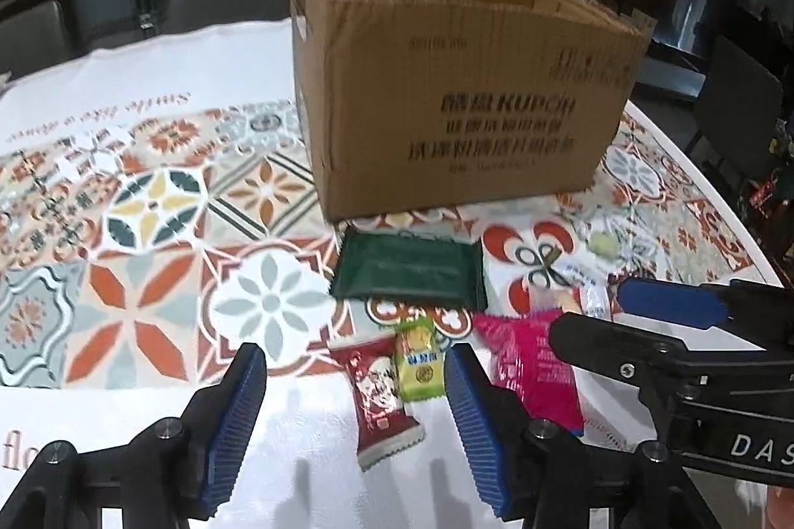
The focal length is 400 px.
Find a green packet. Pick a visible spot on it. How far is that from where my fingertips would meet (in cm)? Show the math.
Where the fingertips would meet: at (354, 354), depth ≈ 13.1 cm
Green packet: at (412, 269), depth ≈ 23.8 cm
Forward = object depth − fingertip depth = 23.8 − 13.1 = 10.7 cm
Right of the fingertips ≈ 3.4 cm
Down from the fingertips ≈ -2.3 cm
Total distance = √(forward² + right² + down²) = √(10.7² + 3.4² + (-2.3)²) = 11.5 cm
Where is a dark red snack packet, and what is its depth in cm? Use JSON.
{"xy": [386, 429], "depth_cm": 17.3}
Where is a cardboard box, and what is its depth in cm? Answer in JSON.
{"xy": [444, 83], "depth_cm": 20.3}
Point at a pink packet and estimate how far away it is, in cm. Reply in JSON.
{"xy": [524, 366], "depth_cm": 17.7}
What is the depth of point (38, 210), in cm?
27.7
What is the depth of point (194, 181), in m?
0.302
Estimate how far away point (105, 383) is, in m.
0.189
